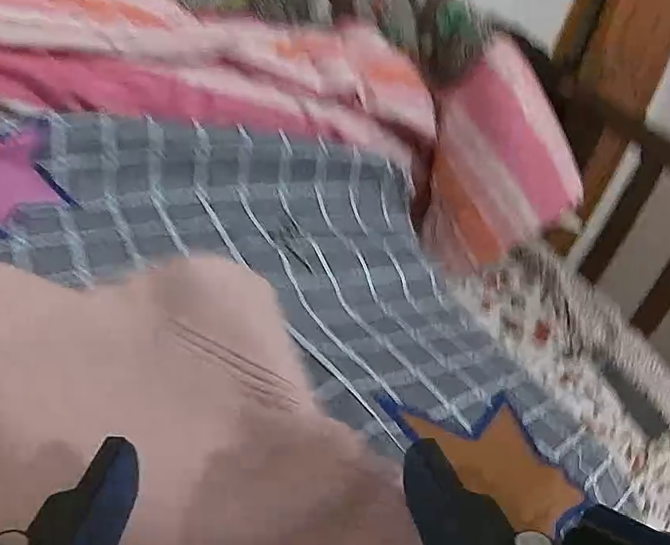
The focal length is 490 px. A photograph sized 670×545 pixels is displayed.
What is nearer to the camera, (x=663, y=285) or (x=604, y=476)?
(x=604, y=476)

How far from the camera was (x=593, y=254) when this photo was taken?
67.9cm

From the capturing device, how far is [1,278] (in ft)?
0.78

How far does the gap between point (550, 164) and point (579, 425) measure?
1.041 feet

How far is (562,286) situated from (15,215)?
2.121ft

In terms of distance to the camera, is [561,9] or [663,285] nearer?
[663,285]

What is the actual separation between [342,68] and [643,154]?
17.18 inches

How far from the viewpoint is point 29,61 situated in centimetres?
33.5

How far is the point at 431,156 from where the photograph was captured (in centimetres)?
63.4

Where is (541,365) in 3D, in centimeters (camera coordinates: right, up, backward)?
(21.4, -8.9, -46.5)

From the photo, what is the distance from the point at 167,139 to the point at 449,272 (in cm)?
35.9

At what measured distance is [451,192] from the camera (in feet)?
1.93

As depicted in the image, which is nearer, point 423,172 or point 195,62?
point 195,62

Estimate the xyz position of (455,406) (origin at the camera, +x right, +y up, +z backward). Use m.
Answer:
(0.090, -0.096, -0.346)

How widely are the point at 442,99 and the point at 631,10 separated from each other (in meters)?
1.18

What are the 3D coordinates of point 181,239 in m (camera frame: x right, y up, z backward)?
(-0.125, 0.028, -0.389)

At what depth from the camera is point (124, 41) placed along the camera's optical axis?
1.278 feet

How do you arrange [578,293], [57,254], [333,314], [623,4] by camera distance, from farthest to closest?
[623,4] → [578,293] → [333,314] → [57,254]

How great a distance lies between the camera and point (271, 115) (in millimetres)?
489

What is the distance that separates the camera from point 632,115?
0.59 meters

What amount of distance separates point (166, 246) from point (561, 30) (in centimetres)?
145.2

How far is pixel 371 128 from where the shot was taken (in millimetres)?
577

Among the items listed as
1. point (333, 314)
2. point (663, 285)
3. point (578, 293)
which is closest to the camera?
point (333, 314)
